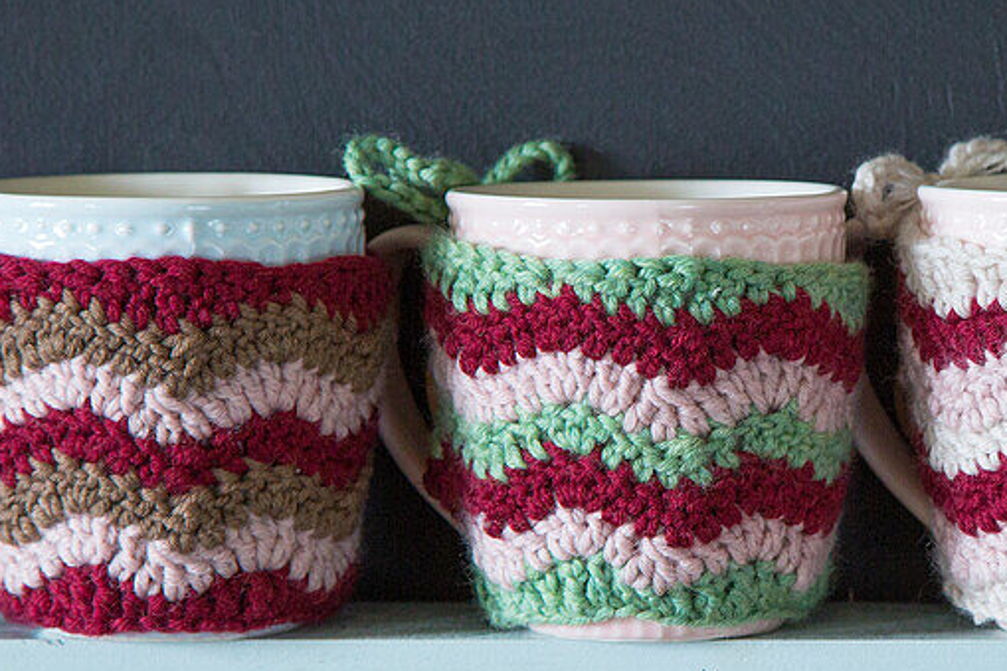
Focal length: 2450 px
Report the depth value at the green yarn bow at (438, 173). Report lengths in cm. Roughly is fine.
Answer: 56 cm
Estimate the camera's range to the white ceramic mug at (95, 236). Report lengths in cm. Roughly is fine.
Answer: 51 cm
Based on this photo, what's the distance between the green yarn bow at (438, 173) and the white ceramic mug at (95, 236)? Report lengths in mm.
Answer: 83 mm
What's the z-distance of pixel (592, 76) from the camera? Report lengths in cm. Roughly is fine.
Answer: 59 cm
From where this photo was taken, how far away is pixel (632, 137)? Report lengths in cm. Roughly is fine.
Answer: 59 cm
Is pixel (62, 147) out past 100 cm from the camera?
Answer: nope
